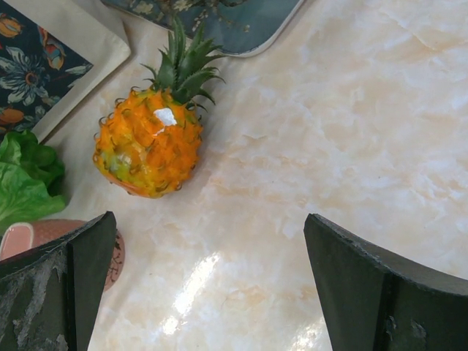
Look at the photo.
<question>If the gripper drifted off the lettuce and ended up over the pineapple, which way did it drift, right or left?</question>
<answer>right</answer>
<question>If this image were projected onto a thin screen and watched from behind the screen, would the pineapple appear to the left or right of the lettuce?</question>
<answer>left</answer>
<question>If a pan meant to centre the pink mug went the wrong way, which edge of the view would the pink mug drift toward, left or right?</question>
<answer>left</answer>
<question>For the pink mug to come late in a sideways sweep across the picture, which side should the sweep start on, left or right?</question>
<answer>right</answer>
